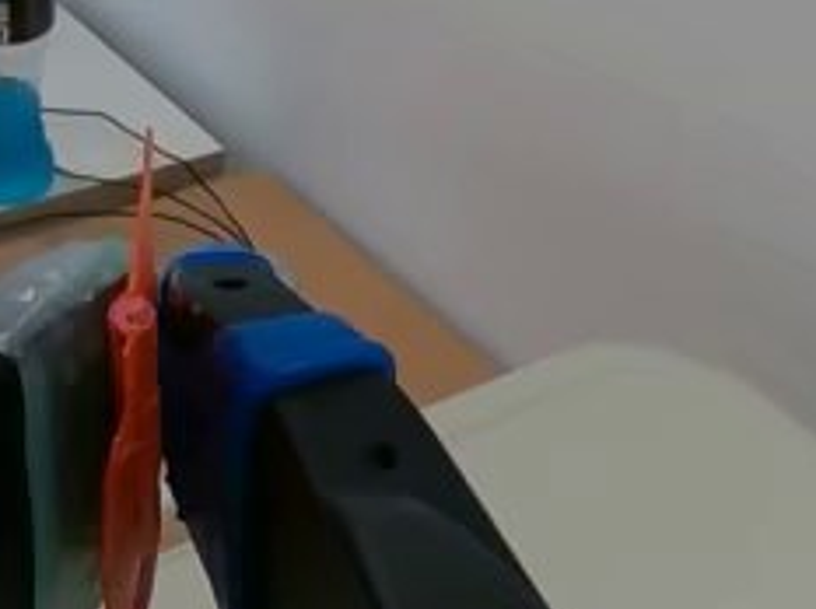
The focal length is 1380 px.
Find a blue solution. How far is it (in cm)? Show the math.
Location: (8, 152)
Edges: (8, 82), (8, 204)
Size in the image = 204 - 82 = 122 px
True size ≈ 9.1 cm
Depth = focal length × true size / size in the image = 1380 × 9.1 / 122 = 102.9 cm
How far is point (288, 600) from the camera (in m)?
0.098
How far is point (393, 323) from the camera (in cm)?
96.1
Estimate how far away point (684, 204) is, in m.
0.760
